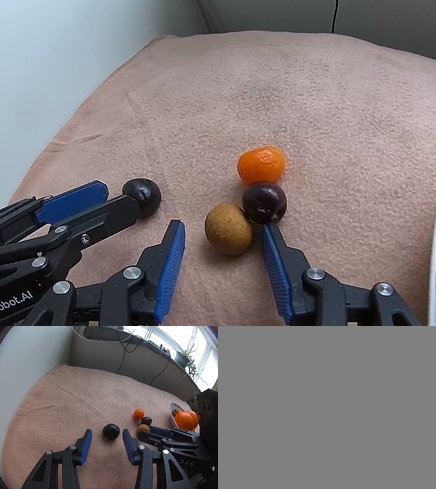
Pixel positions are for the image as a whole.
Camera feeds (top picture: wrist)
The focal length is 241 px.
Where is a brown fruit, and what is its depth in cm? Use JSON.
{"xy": [228, 229], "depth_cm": 11.5}
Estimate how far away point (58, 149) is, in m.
0.250
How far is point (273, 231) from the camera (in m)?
0.108
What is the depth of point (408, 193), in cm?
10.7
